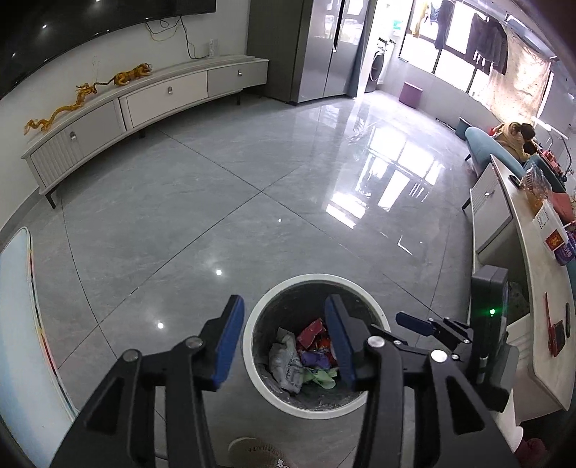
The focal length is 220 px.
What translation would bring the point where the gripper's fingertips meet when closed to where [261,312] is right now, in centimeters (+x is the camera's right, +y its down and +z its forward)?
(-3.7, 7.7, 21.3)

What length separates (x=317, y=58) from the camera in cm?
129.1

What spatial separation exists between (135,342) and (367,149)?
5.006 feet

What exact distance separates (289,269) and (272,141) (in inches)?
32.01

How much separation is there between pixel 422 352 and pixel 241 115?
1.648 meters

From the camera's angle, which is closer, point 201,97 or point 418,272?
point 418,272

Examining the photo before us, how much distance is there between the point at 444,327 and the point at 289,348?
13.60 inches

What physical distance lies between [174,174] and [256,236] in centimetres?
54.0

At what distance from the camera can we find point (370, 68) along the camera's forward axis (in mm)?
1891

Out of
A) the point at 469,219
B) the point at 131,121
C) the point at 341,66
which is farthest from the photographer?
the point at 341,66

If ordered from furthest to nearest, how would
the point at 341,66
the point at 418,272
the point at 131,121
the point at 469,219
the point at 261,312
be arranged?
the point at 341,66 > the point at 469,219 > the point at 131,121 > the point at 418,272 > the point at 261,312

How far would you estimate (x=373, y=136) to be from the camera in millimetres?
1434

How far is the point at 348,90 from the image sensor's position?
1.962 meters

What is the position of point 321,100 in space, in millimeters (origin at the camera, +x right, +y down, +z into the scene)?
(347, -1363, 1783)

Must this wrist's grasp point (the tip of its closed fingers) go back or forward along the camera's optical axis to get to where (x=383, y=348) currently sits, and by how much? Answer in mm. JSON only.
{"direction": "back", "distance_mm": 58}

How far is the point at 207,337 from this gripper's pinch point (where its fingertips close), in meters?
0.056

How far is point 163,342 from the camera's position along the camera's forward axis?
1.655ft

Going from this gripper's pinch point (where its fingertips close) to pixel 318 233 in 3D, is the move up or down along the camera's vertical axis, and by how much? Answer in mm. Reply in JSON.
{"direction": "up", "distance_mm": 68}

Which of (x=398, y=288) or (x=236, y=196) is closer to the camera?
(x=398, y=288)

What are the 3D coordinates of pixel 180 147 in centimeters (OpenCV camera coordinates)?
(-58.6, -53.2, 105.6)

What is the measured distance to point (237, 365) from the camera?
1.660ft

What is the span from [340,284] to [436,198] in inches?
44.07

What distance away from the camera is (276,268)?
2.289ft

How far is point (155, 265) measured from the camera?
0.639 meters

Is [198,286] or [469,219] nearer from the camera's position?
[198,286]

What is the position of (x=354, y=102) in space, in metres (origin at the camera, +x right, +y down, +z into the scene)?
(0.740, -1.498, 1.936)

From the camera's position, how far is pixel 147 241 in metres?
0.689
